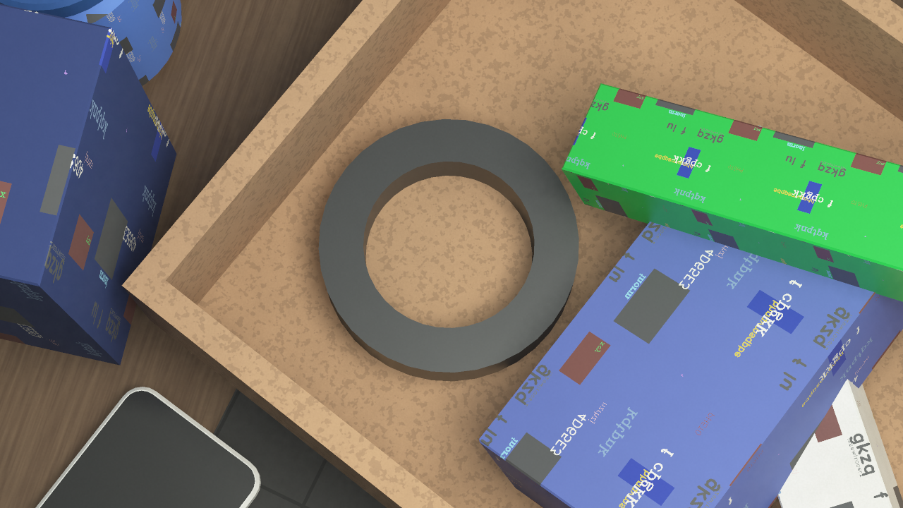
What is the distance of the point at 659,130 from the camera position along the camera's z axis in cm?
77.7

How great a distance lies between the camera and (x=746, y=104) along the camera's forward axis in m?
0.872

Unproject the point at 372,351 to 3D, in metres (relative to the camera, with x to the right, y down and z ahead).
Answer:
(-0.035, 0.043, 0.833)

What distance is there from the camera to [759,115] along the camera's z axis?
871 mm

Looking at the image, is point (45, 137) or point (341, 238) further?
point (341, 238)

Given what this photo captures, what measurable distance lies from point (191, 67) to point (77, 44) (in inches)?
7.05

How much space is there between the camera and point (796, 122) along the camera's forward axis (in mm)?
870

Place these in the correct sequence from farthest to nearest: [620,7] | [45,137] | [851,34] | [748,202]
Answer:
[620,7]
[851,34]
[748,202]
[45,137]

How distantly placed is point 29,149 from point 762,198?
286 millimetres

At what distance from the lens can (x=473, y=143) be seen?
2.765 feet

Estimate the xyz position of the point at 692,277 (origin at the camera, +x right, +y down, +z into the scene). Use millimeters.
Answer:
(101, 10, 783)

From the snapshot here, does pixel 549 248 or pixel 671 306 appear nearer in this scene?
pixel 671 306

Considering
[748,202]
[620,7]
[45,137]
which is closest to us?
[45,137]

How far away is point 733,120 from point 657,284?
76mm

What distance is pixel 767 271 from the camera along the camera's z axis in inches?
30.51

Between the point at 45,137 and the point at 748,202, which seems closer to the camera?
the point at 45,137

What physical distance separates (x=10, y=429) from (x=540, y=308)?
0.243 metres

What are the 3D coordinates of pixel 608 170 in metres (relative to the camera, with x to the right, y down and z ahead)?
(0.065, -0.035, 0.777)

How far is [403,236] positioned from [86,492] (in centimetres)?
18.1

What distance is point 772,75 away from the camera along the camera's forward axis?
2.872 ft

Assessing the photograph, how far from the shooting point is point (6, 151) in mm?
692

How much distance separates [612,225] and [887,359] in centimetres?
13.8

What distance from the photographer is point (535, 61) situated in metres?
0.877
